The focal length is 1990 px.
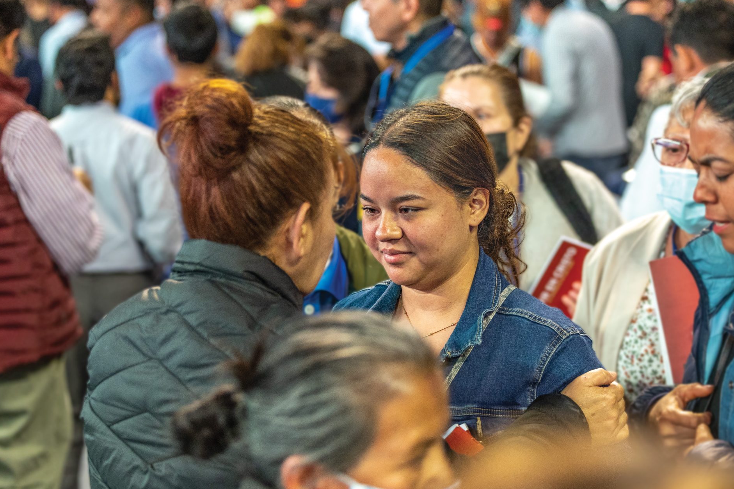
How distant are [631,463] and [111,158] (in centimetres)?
619

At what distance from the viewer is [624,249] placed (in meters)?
5.14

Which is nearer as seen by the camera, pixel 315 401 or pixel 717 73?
pixel 315 401

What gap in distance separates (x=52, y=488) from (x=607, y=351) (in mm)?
2397

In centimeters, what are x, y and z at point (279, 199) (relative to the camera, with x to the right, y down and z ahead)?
(-16, -8, 369)

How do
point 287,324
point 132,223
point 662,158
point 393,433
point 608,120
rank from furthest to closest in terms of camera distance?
point 608,120
point 132,223
point 662,158
point 287,324
point 393,433

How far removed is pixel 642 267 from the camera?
505 cm

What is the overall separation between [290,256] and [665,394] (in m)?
1.18

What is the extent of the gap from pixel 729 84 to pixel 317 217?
0.83 meters

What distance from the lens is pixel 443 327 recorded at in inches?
156

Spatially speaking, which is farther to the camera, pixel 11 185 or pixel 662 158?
pixel 11 185

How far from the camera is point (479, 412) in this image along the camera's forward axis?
3672 mm

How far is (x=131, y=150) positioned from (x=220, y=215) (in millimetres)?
4109

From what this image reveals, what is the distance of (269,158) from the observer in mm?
3682

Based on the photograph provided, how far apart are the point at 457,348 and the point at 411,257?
262mm

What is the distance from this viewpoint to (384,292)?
4.19 meters

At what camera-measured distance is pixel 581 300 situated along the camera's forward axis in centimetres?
524

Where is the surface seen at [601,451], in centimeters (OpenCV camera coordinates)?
(22, 19, 183)

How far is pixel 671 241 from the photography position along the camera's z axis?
5105 millimetres

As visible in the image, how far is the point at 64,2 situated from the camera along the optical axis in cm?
1436

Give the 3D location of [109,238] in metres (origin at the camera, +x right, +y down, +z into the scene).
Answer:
(-1.00, -0.03, 7.73)

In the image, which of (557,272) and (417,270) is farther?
(557,272)

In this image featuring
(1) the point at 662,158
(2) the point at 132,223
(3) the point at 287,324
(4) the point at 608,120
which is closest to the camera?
(3) the point at 287,324
